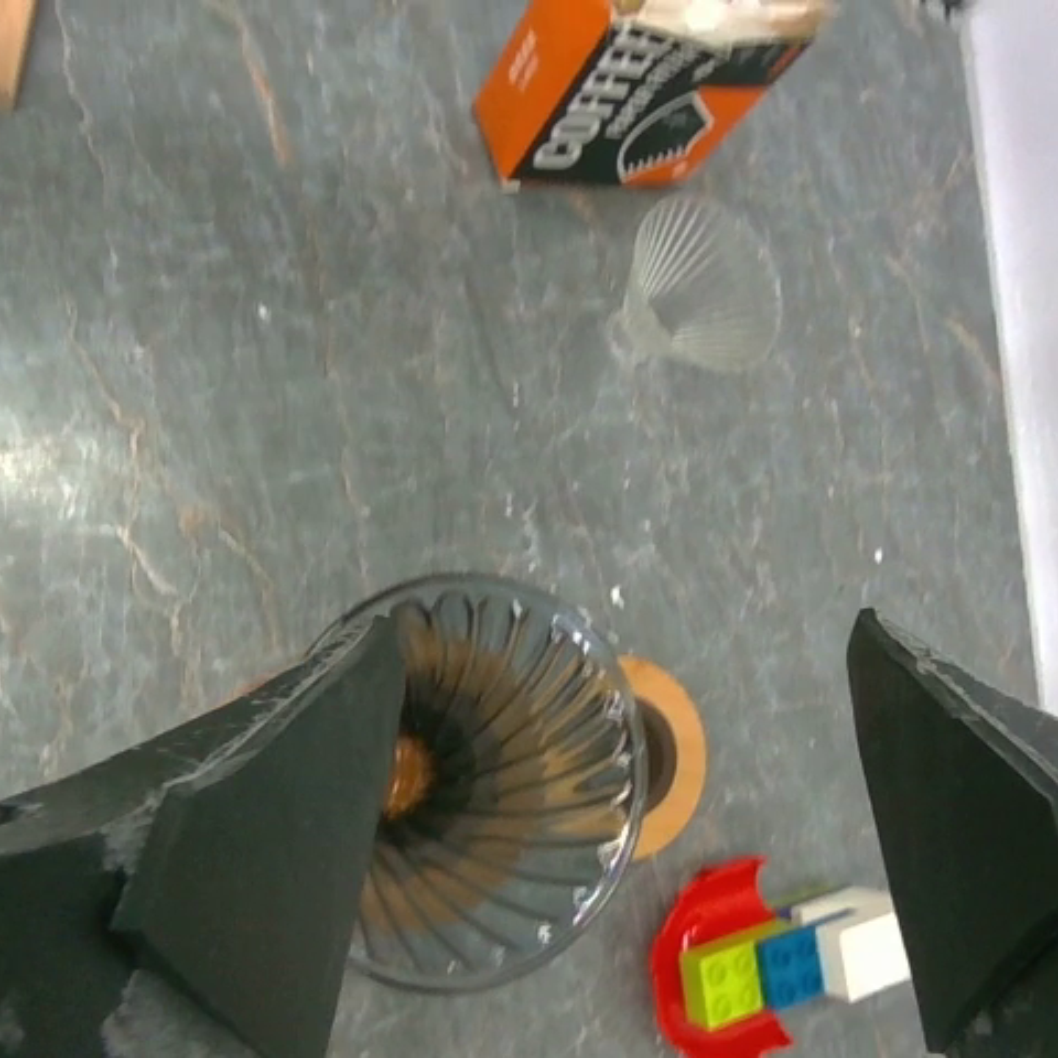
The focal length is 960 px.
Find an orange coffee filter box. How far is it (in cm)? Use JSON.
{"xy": [629, 78], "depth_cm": 46.2}
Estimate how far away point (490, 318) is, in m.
0.513
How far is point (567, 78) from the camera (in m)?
0.452
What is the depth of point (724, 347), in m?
0.592
